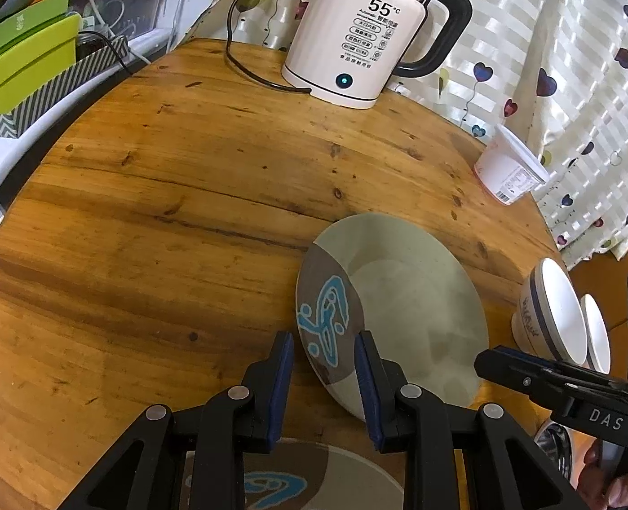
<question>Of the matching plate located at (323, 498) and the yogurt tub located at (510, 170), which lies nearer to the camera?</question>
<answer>The matching plate is in front.</answer>
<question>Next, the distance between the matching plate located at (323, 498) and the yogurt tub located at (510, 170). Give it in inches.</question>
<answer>roughly 16.7 in</answer>
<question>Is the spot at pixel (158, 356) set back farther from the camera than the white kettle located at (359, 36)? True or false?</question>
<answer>false</answer>
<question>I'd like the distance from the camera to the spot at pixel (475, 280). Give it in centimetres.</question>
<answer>Looks like 23.2 cm.</answer>
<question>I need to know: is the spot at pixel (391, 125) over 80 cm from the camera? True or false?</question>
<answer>false</answer>
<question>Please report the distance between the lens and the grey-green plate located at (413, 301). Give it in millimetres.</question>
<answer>Estimated at 180 mm.</answer>
